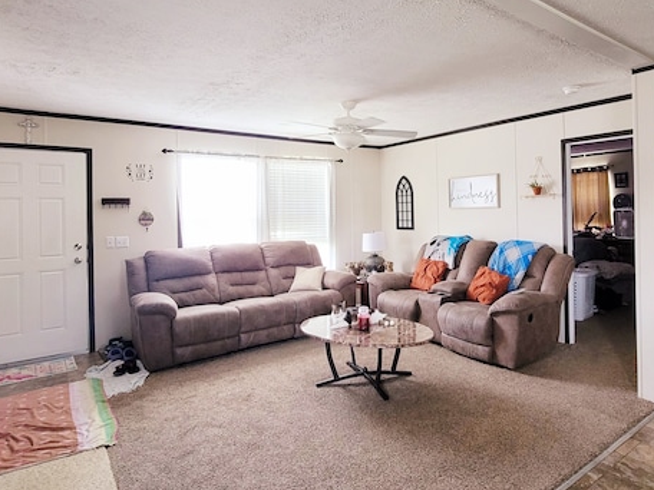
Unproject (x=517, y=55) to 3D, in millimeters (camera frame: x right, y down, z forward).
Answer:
(1286, -1285, 2746)

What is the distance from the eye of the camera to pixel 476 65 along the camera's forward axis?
116 inches

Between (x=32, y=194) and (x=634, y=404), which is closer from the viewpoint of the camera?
(x=634, y=404)

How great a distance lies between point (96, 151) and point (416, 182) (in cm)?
389

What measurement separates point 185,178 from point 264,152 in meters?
1.02

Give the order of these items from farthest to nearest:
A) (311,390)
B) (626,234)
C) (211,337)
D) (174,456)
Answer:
(626,234) > (211,337) > (311,390) > (174,456)

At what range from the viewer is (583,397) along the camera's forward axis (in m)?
3.10

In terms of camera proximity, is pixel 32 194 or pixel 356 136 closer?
pixel 356 136

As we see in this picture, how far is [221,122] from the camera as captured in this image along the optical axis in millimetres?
4968

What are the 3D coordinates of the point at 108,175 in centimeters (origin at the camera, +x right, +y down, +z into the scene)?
(-229, -76, 487)

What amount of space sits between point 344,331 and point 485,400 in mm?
1147

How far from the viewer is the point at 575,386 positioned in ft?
10.8

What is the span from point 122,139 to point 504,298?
4259mm

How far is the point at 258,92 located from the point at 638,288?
336 centimetres

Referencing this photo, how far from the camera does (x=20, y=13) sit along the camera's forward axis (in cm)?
234

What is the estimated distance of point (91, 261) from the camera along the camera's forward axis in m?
4.83

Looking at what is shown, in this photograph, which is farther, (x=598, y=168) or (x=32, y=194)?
(x=598, y=168)

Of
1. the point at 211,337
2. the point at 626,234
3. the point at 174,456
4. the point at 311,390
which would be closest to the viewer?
the point at 174,456

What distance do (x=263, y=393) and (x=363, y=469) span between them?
130 cm

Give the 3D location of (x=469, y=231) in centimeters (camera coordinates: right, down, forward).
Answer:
(181, -18, 532)

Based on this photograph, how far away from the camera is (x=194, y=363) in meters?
4.32

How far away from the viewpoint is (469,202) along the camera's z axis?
17.3ft

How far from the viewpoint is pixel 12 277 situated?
4.50 meters
